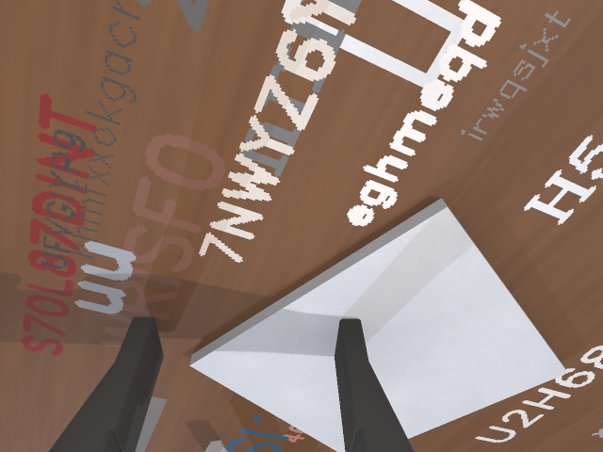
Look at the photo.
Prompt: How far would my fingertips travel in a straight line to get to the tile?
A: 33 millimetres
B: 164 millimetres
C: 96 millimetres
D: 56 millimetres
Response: D: 56 millimetres

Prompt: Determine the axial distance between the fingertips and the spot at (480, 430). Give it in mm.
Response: 7 millimetres

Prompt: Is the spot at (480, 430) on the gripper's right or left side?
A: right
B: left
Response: A: right

